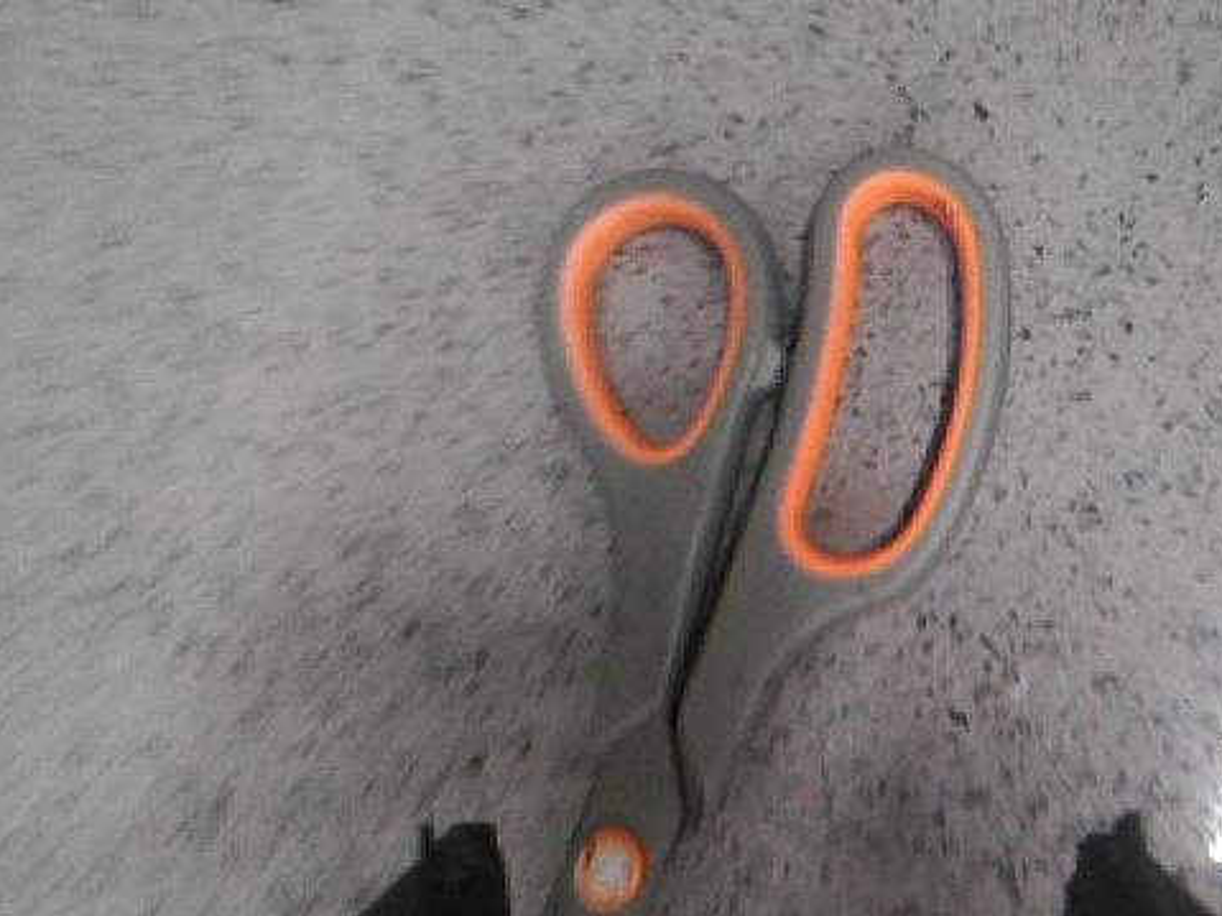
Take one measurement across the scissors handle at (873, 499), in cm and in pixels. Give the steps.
Real size ≈ 3.1 cm
Edge pixels: (763, 468), (958, 523)
Size in pixels = √((958 − 763)² + (523 − 468)²) = 203 px
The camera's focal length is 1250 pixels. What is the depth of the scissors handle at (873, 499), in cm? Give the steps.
Distance from the camera = focal length × real size ÷ size in pixels = 1250 × 3.1 ÷ 203 = 19.1 cm
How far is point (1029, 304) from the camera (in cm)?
20.4
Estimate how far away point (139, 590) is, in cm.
22.0
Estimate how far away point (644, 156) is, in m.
0.22
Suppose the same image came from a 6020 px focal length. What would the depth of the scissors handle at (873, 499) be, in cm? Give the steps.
Distance from the camera = focal length × real size ÷ size in pixels = 6020 × 3.1 ÷ 203 = 91.9 cm
